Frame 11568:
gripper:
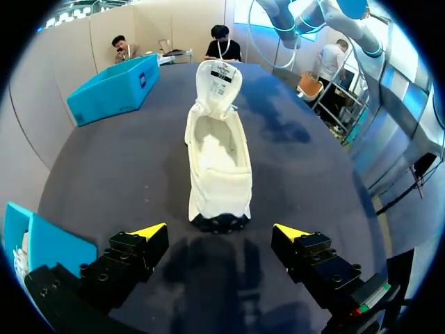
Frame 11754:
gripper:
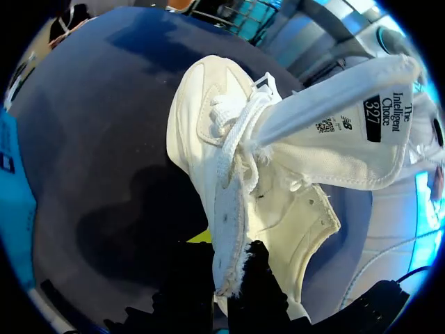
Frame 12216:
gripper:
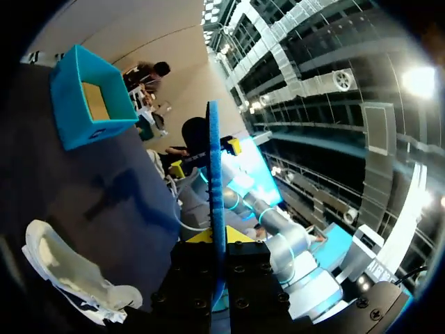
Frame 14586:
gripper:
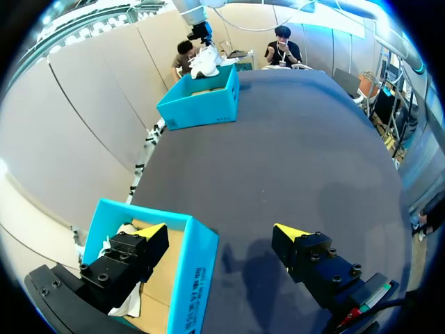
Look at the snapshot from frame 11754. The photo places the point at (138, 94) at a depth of 19cm.
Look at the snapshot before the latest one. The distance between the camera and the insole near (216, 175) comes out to 8cm.
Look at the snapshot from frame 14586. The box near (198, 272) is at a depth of 21cm.
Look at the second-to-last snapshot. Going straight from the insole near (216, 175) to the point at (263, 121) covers 677cm.
